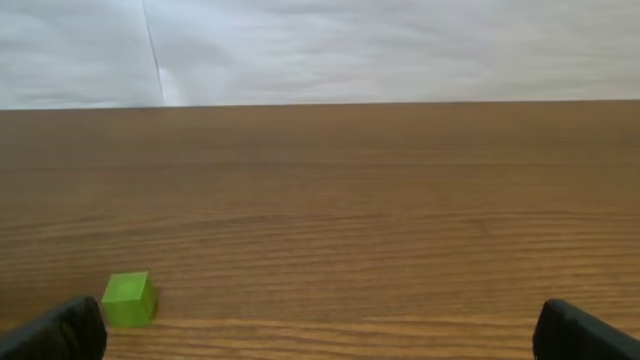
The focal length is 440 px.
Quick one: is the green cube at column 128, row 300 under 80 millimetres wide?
Yes.
